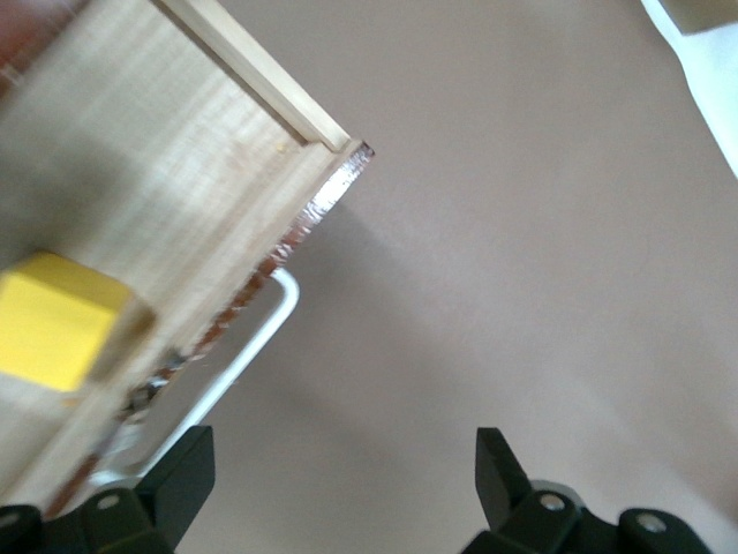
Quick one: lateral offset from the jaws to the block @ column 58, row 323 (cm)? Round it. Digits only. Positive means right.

-15

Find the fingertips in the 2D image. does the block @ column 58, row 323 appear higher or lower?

Higher.

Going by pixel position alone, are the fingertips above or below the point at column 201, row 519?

Above.

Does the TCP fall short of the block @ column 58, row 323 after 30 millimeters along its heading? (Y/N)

Y.

